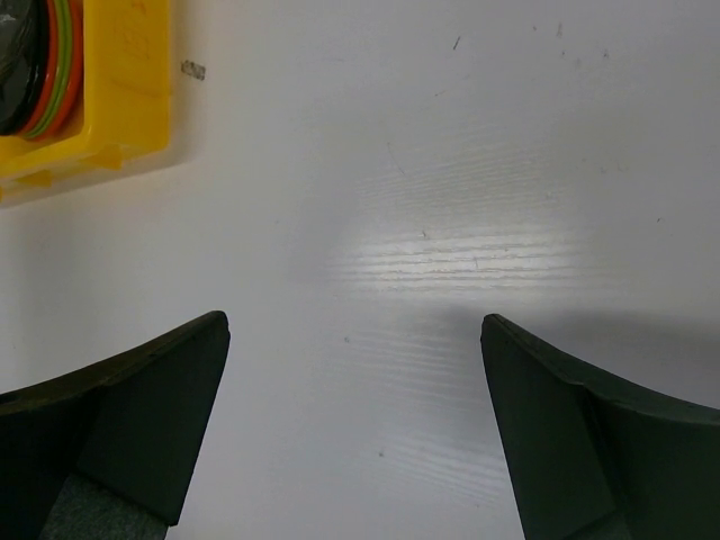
Input: From where this photo was taken, how far away is the spot at x=77, y=434?
Output: Roughly 0.074 metres.
Input: From where this photo was taken, how far away is the spot at x=33, y=306?
Output: Roughly 0.462 metres.
Input: From where this photo was taken, how far away is the spot at x=52, y=467?
Output: Roughly 0.069 metres.
Input: From where this photo was taken, how far away is the spot at x=457, y=322?
Output: Roughly 0.207 metres.
Input: From where this photo was taken, how far away is the spot at x=370, y=509?
Output: Roughly 0.232 metres.
Input: From where this photo was taken, how far away is the spot at x=527, y=338?
Output: Roughly 0.116 metres.
Input: What is the depth value of the spot at x=482, y=505?
Output: Roughly 0.200 metres.
